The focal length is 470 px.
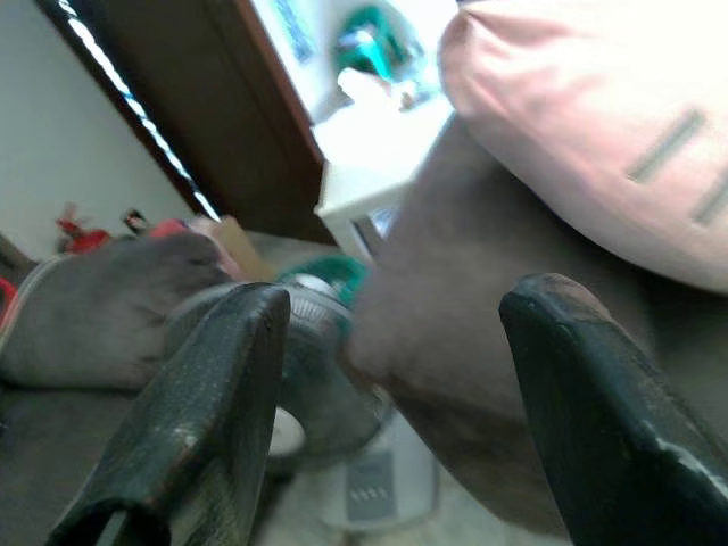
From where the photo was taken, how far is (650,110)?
1.067 feet

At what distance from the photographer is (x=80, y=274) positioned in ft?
2.789

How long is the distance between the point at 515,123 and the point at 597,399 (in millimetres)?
339

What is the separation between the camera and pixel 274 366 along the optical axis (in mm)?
92

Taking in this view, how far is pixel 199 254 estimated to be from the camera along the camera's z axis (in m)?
0.797

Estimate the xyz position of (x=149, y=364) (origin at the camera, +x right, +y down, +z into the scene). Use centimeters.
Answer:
(-33.2, 14.3, 69.1)

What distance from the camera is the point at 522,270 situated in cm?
39.8

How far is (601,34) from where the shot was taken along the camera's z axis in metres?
0.345

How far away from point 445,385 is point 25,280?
3.083ft

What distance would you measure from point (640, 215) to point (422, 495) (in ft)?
2.259

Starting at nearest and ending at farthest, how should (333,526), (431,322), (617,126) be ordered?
(617,126) → (431,322) → (333,526)

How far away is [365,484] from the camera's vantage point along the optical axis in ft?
2.878

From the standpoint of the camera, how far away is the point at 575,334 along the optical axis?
2.84 inches

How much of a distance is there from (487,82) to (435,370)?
0.239 metres

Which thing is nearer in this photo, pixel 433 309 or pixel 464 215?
pixel 433 309

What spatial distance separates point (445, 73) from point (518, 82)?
0.075m

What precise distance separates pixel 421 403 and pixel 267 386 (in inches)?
14.24

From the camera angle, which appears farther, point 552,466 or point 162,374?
point 552,466

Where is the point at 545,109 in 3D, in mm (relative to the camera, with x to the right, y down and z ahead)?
(134, -122, 345)

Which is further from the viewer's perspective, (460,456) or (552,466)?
(460,456)

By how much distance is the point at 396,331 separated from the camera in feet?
1.320

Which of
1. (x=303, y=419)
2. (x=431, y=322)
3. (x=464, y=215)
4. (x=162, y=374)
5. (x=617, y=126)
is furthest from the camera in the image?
(x=303, y=419)

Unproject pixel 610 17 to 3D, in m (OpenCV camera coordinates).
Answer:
(0.188, -0.196, 0.352)
